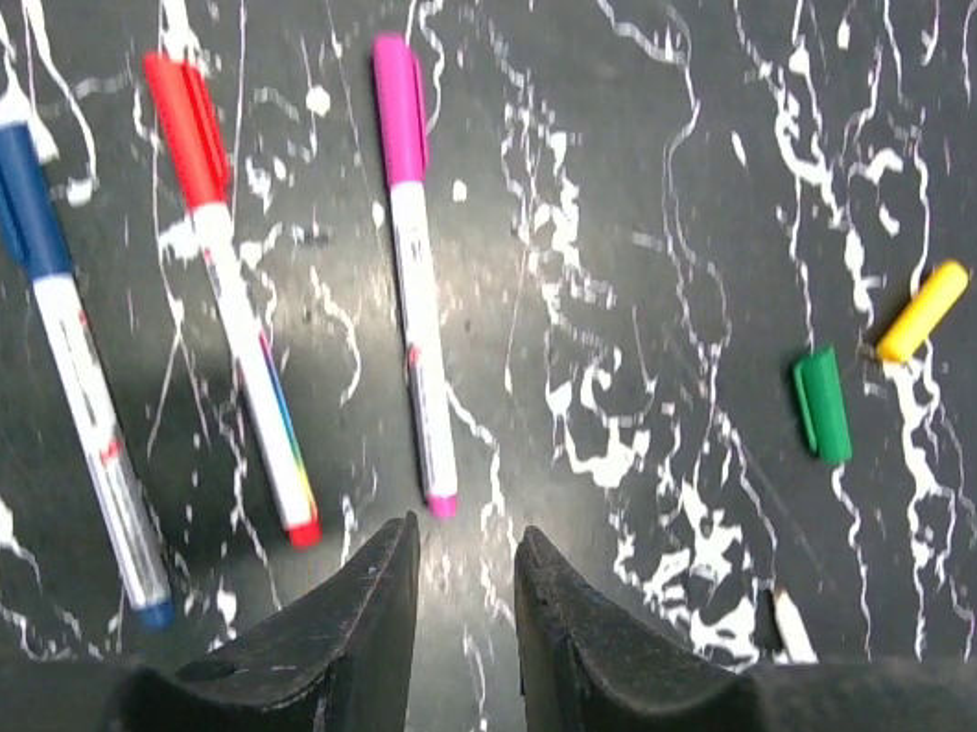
Question: If the robot picked up the green cap at 813,373, which horizontal direction would it need to carry it to reach the purple cap at 397,65?
Answer: left

Question: Which is it in the photo: is the purple cap at 397,65 to the left or to the right of the white pen at 176,82?
Answer: right

Question: For lining up with the blue-capped pen at 8,157, which lateral direction is correct for the gripper?
Answer: left

